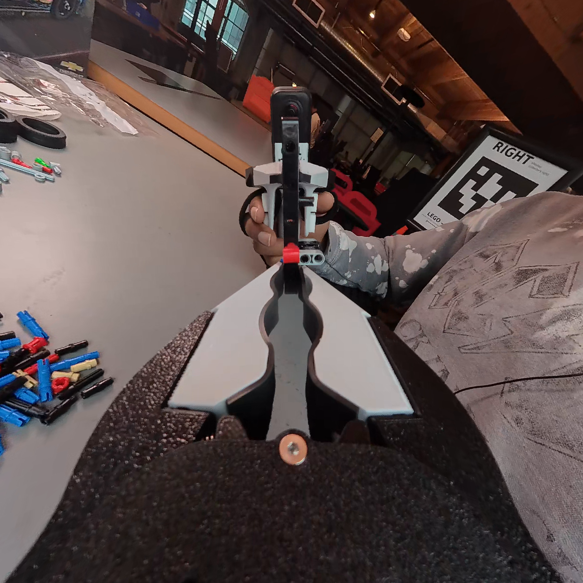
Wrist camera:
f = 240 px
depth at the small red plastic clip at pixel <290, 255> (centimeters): 12.7
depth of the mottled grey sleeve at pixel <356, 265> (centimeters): 41.4
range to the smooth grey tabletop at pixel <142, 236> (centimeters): 27.1
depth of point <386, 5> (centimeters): 407.8
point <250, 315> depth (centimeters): 9.5
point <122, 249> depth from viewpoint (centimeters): 24.2
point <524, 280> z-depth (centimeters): 24.2
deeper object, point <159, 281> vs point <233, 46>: point <233, 46>
